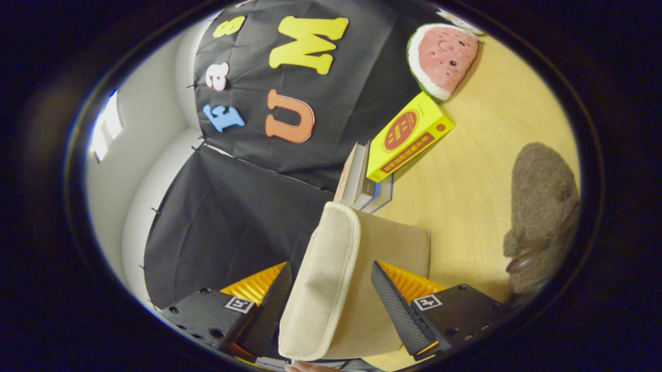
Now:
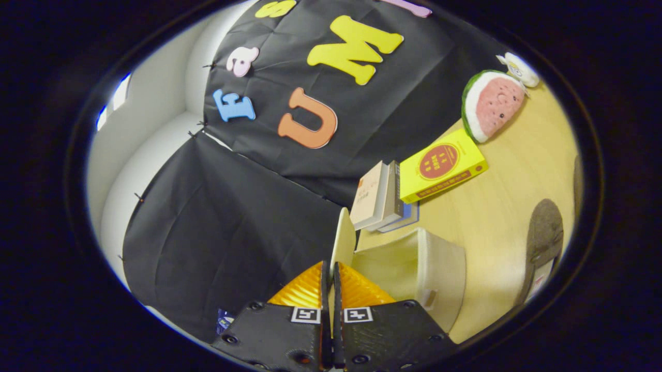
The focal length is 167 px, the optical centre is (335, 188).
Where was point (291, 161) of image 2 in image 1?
[284, 158]
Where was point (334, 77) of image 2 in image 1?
[298, 73]
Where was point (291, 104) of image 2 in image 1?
[270, 106]
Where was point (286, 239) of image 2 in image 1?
[289, 232]
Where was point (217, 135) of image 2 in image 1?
[218, 145]
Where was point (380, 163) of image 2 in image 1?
[356, 145]
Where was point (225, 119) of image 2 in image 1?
[220, 129]
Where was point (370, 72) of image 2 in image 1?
[328, 60]
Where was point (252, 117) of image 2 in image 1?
[242, 123]
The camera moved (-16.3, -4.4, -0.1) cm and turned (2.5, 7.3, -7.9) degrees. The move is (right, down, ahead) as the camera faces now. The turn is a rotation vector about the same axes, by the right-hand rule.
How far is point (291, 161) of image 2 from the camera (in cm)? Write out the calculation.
Match in image 1: (284, 158)
Lens distortion: too large to triangulate
Depth by eye ~ 104.8 cm
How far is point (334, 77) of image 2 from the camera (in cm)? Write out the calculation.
Match in image 1: (298, 73)
Lens distortion: too large to triangulate
Depth by eye ~ 59.0 cm
